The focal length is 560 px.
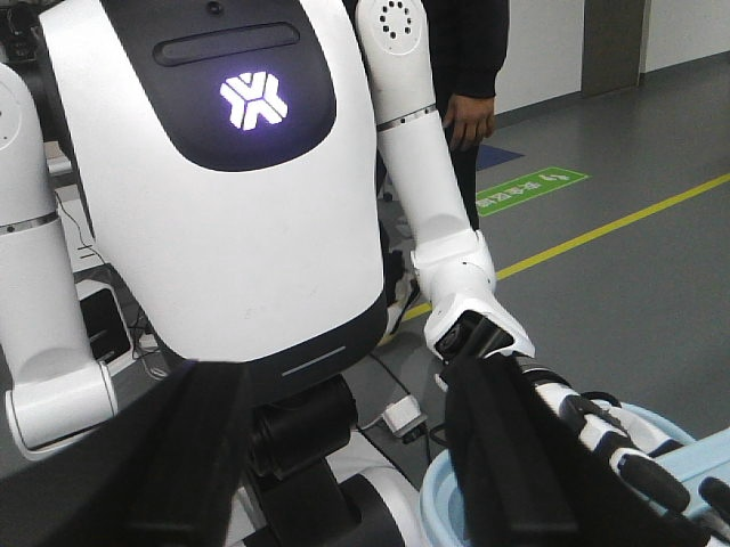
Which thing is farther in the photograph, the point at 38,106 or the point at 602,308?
the point at 602,308

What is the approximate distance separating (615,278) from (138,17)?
216.5 cm

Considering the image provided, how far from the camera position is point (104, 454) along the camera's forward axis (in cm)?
8.3

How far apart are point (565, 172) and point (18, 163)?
336.0 centimetres

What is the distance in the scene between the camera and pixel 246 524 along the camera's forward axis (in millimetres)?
975

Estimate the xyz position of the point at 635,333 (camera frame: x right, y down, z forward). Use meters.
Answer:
(0.965, 0.286, 1.913)

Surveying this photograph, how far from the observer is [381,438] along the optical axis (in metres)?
1.65

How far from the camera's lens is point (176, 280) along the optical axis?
0.53 meters

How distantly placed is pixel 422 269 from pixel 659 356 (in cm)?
144.4

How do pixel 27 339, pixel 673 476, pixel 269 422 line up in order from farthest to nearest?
pixel 269 422, pixel 27 339, pixel 673 476

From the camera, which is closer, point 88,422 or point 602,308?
point 88,422

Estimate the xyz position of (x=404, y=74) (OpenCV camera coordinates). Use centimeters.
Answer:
(6.1, -20.1, 64.5)

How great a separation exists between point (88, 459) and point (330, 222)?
0.48 metres

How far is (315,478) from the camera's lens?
920 mm

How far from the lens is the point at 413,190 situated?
27.44 inches

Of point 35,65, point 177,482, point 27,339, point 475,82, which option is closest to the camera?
point 177,482

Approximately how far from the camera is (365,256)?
603 millimetres

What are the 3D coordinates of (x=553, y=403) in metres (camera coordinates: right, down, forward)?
(0.140, 0.107, 0.390)

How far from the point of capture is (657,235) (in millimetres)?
2529

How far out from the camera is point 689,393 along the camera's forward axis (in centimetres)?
162.4

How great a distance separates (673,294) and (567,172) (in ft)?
4.86

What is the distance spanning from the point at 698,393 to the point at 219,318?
159.6cm

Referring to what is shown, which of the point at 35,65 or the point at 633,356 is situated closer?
the point at 35,65
